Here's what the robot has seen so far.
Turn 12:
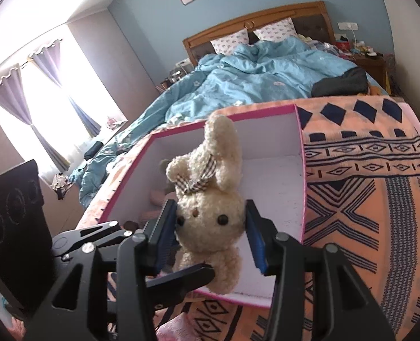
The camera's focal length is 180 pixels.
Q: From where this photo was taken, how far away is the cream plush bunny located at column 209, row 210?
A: 10.0cm.
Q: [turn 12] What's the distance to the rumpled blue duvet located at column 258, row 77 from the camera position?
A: 85.4cm.
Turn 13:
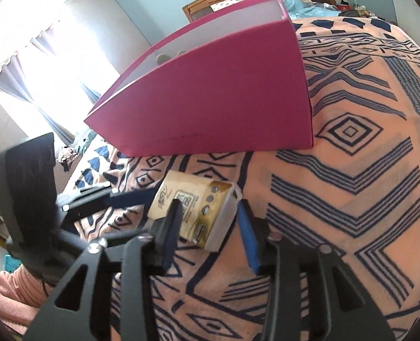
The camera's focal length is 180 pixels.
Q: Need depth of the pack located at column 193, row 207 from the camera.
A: 13.0cm.
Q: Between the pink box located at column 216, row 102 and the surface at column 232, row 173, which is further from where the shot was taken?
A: The surface at column 232, row 173.
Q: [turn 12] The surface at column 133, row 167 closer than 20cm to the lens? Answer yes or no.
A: No.
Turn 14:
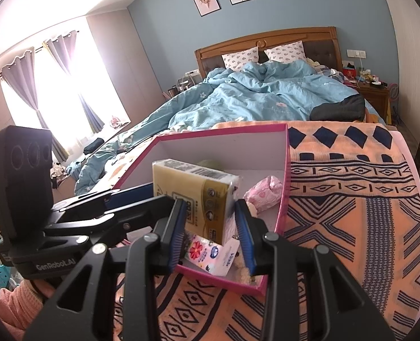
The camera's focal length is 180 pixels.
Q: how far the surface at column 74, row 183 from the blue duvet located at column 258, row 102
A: 217.0cm.
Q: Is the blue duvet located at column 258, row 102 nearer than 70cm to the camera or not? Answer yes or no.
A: No.
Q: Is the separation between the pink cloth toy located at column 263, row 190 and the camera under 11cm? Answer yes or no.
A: No.
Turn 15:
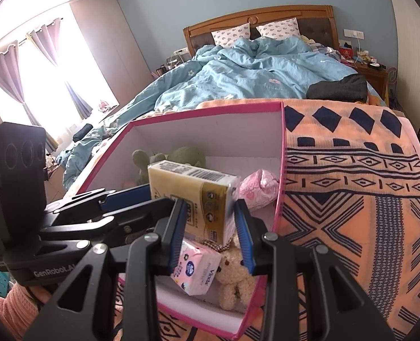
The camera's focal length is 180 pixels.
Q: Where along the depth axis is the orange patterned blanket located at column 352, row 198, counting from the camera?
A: 18.0cm.
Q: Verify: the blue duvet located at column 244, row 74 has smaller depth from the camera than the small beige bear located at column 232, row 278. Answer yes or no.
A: No.
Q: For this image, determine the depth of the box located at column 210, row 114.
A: 24.2cm.
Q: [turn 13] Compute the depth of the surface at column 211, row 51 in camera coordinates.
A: 8.1cm.
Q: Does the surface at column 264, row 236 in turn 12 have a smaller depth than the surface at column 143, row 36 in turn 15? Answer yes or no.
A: Yes.
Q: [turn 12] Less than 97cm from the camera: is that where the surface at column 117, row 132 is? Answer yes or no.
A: No.
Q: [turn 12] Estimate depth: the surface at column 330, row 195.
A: 21.0cm.
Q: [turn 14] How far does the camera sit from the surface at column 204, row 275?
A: 13.4cm.
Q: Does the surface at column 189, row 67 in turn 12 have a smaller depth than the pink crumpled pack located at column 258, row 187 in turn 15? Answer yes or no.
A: No.
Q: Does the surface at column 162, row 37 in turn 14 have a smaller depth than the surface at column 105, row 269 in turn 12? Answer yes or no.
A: No.
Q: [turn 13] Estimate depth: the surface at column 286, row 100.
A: 9.6cm.
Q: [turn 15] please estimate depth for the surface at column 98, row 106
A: 207.3cm.
